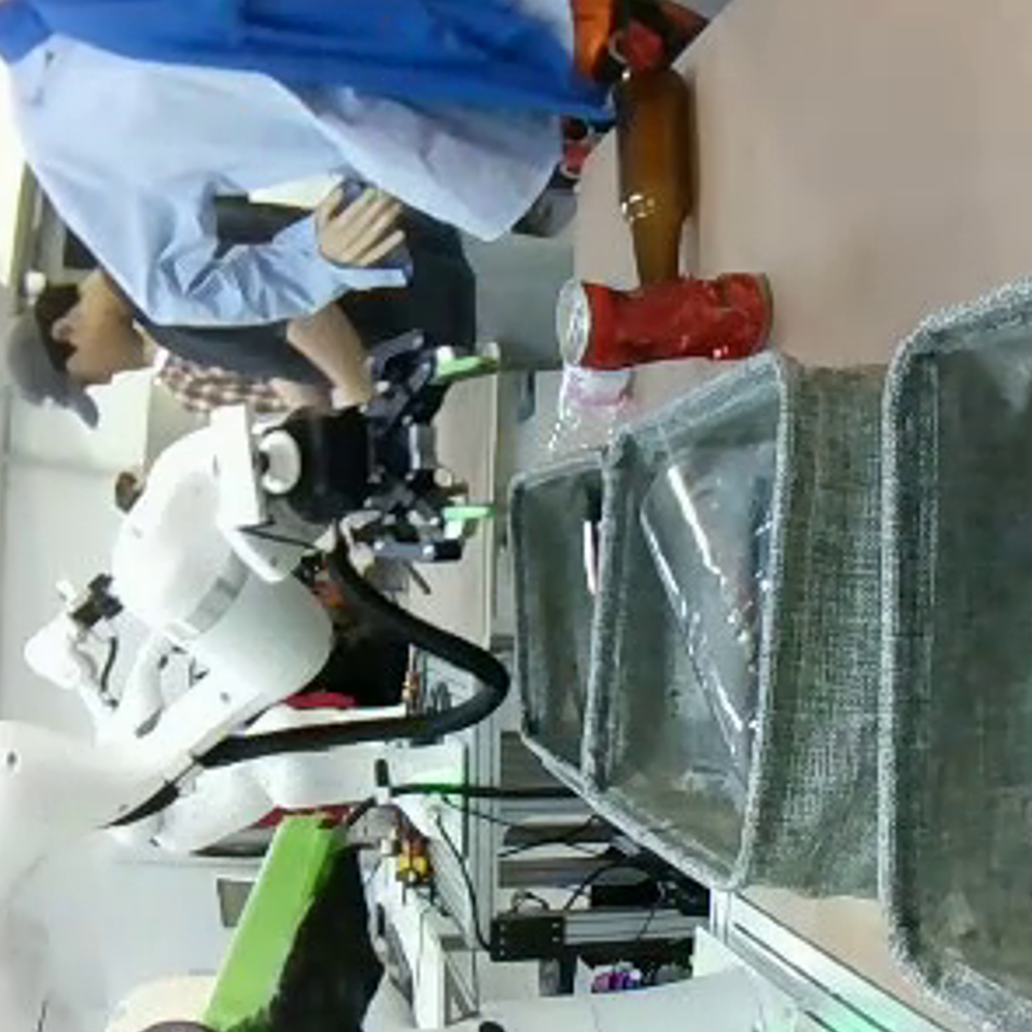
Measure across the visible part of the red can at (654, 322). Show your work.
Real size ≈ 12.5 cm
Opposite edges: (560, 327), (766, 317)
Size in pixels = √((766 - 560)² + (327 - 317)²) = 206 px
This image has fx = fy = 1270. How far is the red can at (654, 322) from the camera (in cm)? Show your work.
Depth = focal length × real size / size in pixels = 1270 × 12.5 / 206 = 77.1 cm
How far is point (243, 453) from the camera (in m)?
0.769
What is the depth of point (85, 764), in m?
0.818
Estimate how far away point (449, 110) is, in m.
1.226
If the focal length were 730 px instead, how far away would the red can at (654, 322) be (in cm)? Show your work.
Depth = focal length × real size / size in pixels = 730 × 12.5 / 206 = 44.3 cm
